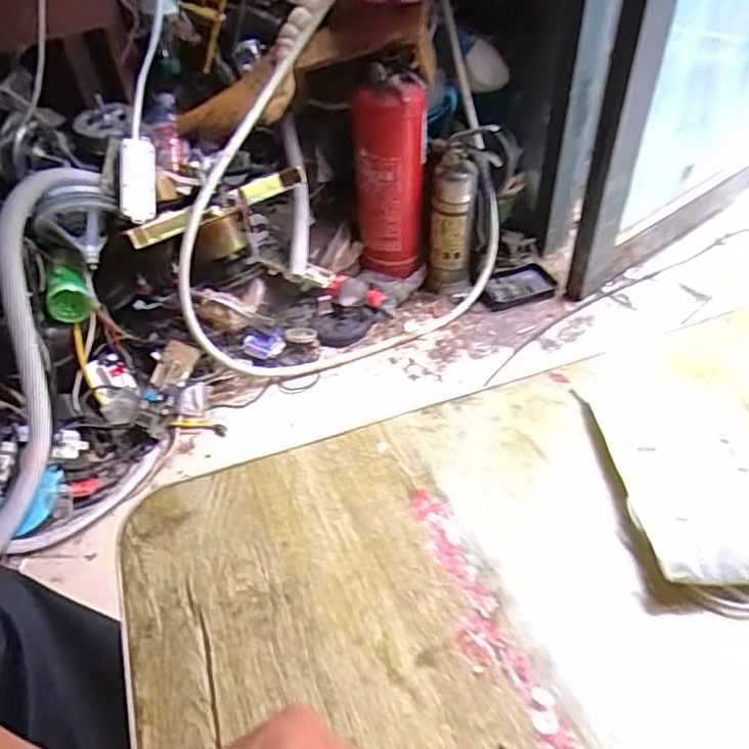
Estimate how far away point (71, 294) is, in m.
0.966
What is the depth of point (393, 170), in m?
1.139
